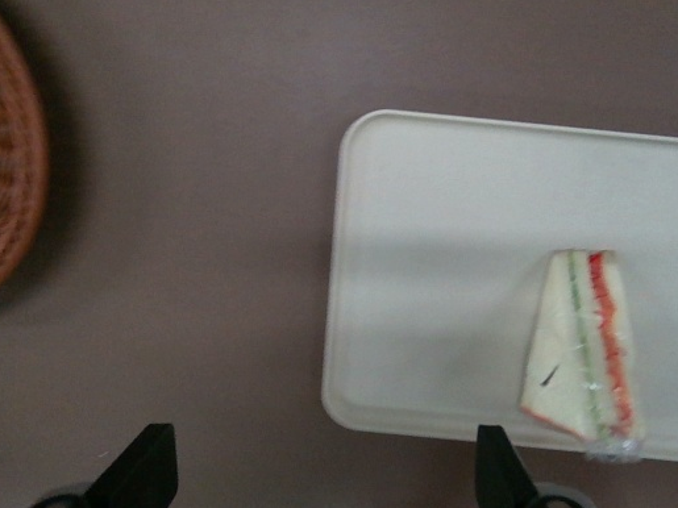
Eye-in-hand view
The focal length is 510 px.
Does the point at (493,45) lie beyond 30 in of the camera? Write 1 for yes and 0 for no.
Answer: 0
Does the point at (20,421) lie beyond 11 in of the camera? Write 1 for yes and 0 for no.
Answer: 1
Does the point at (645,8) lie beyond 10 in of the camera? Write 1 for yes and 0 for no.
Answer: 1
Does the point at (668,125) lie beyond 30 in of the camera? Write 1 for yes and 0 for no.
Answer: 0
